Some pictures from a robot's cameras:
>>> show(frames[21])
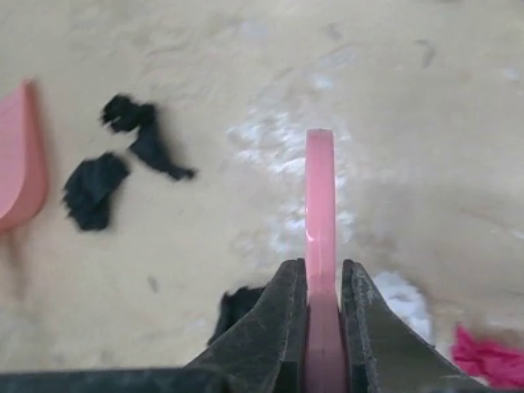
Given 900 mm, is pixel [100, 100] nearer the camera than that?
yes
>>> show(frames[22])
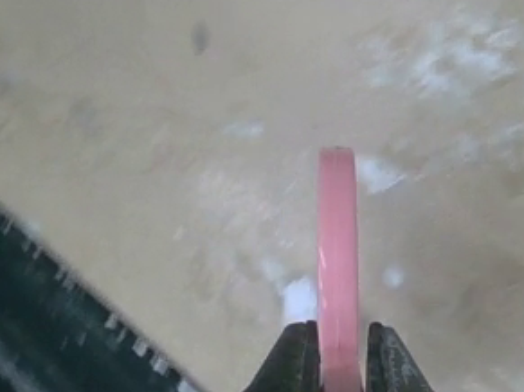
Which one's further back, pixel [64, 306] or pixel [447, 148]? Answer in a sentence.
Comparing pixel [447, 148] and pixel [64, 306], the more distant object is pixel [64, 306].
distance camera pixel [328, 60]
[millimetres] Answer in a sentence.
The depth of pixel [328, 60] is 365 mm.
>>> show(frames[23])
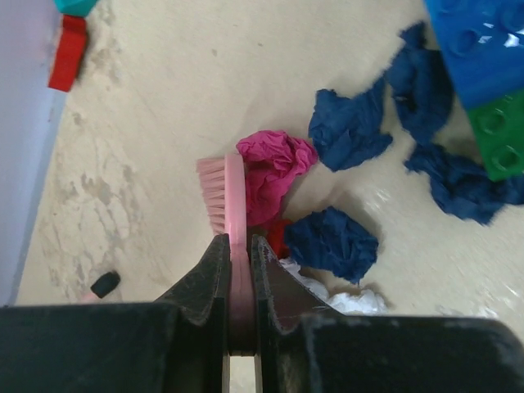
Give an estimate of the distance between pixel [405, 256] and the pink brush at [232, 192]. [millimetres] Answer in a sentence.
The pink brush at [232, 192] lies at a distance from pixel [405, 256] of about 130 mm.
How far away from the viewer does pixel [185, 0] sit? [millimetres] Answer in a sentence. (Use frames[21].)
The distance from the camera to pixel [185, 0] comes out to 469 mm.
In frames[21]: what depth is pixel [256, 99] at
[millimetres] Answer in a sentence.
From where the picture was taken, pixel [256, 99] is about 429 mm away.
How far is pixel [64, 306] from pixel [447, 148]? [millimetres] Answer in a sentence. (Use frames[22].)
Measured in 3D, the distance from pixel [64, 306] to pixel [447, 148] is 220 mm.
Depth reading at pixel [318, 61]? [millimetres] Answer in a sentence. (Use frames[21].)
Pixel [318, 61] is at a depth of 405 mm.
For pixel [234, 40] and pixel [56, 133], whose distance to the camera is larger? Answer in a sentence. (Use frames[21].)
Comparing pixel [56, 133] and pixel [234, 40], the more distant object is pixel [56, 133].
